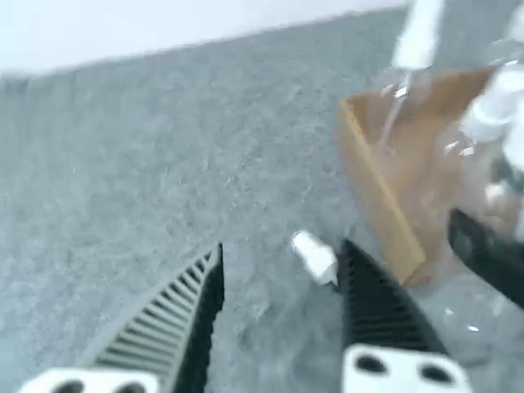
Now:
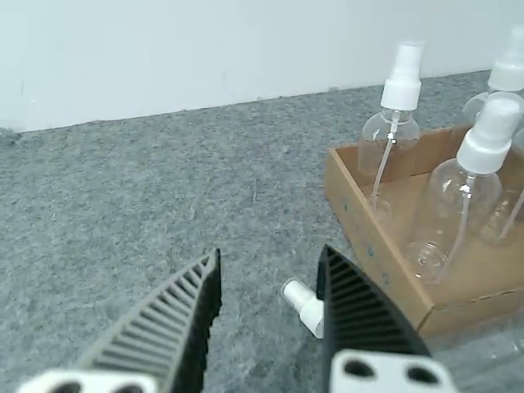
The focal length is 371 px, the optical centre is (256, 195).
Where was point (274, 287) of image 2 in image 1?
[284, 238]
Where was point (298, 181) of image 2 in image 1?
[307, 125]
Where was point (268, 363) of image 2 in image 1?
[279, 305]
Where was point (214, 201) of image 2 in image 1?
[225, 152]
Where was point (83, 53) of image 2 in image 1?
out of view
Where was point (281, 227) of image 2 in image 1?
[290, 176]
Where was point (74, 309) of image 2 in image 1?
[106, 259]
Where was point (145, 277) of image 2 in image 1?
[165, 230]
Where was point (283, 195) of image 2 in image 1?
[292, 142]
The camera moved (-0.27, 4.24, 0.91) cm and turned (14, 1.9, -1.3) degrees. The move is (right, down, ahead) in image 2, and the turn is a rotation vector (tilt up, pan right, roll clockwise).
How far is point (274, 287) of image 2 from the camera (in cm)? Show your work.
Match in image 1: (284, 238)
Lens distortion: small
Corrected for the turn = (284, 238) rotated by (-14, -1.9, 1.3) degrees = (271, 335)
Disparity in y = 335 - 287 = 48 px
Pixels from centre = 335 - 195 = 140 px
Depth = (focal length * move down - pixels from centre * move ahead) / disparity = (371 * 4.24 - 140 * 0.91) / 48 = (1573.04 - 127.4) / 48 = 1445.64 / 48 = 30.1 cm
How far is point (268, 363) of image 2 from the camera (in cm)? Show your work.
Match in image 1: (279, 305)
Lens distortion: small
Corrected for the turn = (279, 305) rotated by (-14, -1.9, 1.3) degrees = (265, 414)
Disparity in y = 414 - 363 = 51 px
Pixels from centre = 414 - 195 = 219 px
Depth = (focal length * move down - pixels from centre * move ahead) / disparity = (371 * 4.24 - 219 * 0.91) / 51 = (1573.04 - 199.29) / 51 = 1373.75 / 51 = 26.9 cm
